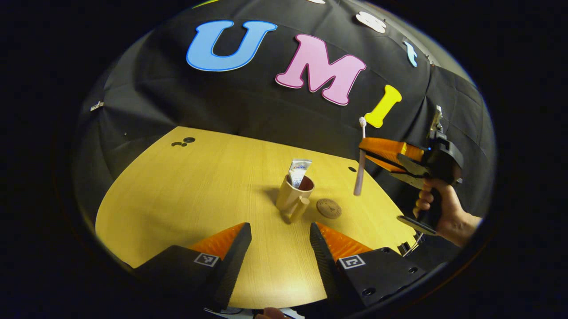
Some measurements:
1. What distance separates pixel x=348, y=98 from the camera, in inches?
21.4 inches
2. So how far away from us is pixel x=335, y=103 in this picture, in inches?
22.1 inches
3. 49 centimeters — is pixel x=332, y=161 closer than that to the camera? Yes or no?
No
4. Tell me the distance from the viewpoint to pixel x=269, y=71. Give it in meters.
0.441 meters
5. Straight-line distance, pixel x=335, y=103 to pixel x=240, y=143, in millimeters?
479 millimeters
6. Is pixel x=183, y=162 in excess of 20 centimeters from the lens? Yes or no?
Yes
